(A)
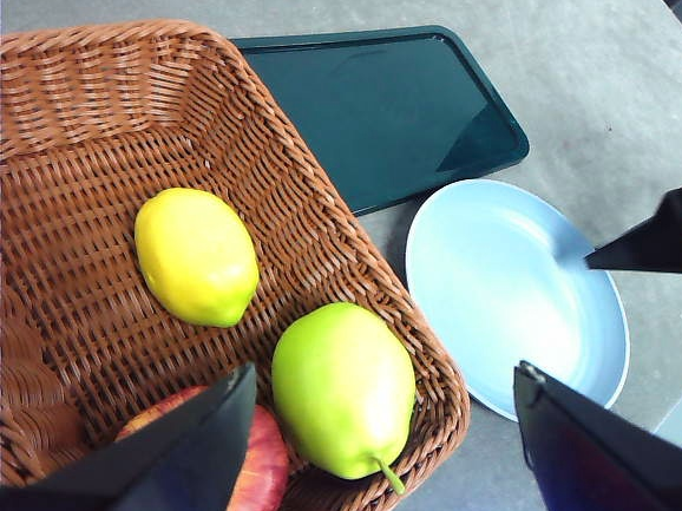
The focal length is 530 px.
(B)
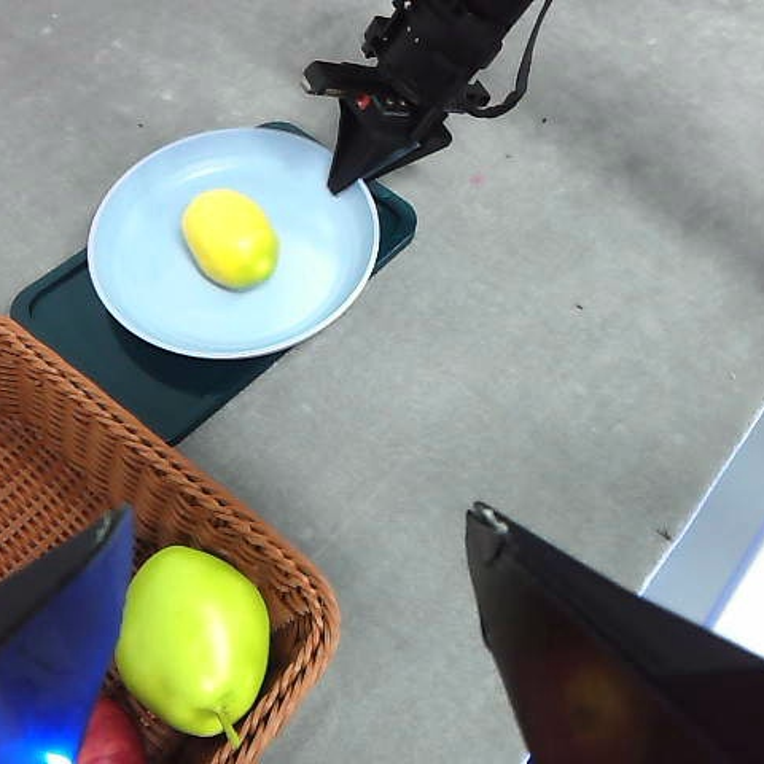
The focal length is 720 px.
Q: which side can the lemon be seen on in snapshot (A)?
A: Left.
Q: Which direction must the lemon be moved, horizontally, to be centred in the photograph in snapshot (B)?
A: Right.
